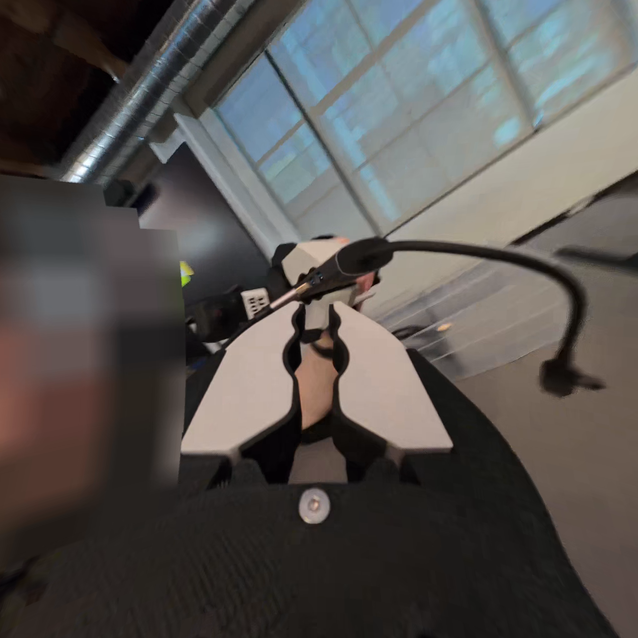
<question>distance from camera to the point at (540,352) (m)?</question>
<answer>approx. 0.339 meters</answer>
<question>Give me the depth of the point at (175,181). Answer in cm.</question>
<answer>approx. 146.1 centimeters</answer>
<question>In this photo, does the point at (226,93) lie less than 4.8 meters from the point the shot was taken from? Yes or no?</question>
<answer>yes</answer>
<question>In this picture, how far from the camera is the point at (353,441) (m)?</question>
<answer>approx. 0.070 meters</answer>
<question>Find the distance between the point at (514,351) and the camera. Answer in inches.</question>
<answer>approx. 13.8 inches</answer>
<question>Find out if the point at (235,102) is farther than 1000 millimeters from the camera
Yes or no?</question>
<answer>yes</answer>
